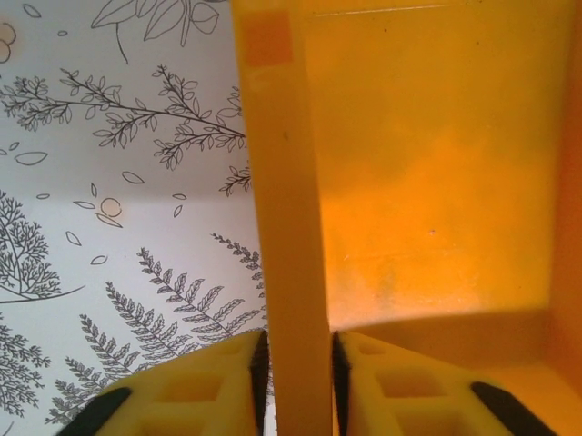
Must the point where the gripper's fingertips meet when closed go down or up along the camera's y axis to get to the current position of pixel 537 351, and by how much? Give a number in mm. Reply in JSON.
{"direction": "down", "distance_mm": 22}

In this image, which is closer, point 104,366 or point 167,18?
point 167,18

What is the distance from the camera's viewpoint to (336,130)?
0.410ft

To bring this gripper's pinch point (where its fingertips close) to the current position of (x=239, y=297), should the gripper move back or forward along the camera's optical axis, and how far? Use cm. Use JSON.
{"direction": "forward", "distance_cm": 4.7}

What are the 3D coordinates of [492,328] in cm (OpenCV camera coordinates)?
(8.2, 4.6, 14.6)

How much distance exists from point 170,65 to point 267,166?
9.0 cm

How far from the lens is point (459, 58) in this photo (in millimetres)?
121

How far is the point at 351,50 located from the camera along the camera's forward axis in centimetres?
11.9

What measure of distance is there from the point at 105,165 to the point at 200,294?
0.196 feet

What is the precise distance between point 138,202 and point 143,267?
1.01 inches

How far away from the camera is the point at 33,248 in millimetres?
133

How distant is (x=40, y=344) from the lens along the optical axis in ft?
0.467

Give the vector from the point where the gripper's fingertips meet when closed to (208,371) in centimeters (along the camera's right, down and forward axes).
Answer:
(-1.9, -0.4, -2.5)

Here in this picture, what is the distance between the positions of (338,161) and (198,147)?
5.1cm

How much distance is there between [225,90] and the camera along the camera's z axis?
0.123 m

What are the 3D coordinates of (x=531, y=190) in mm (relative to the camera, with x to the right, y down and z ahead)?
(90, -11, 133)

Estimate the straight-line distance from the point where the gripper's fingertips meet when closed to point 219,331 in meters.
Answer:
0.061

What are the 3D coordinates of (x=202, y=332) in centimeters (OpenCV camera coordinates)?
(-3.7, 4.7, 14.4)

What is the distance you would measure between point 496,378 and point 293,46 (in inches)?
6.32

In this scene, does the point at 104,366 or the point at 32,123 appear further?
the point at 104,366

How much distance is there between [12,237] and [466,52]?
178 mm

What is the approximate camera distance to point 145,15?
11.7 cm

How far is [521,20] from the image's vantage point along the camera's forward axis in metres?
0.118

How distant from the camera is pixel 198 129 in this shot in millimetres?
126
